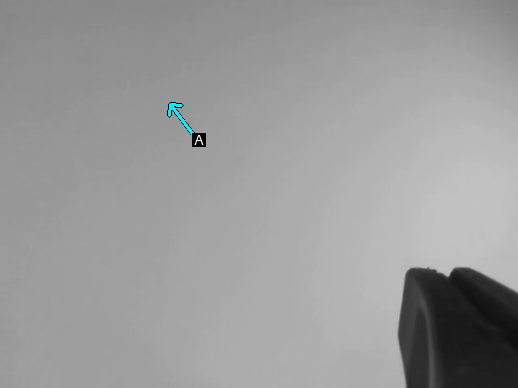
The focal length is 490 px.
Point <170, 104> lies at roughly 57.6 centimeters from the camera.
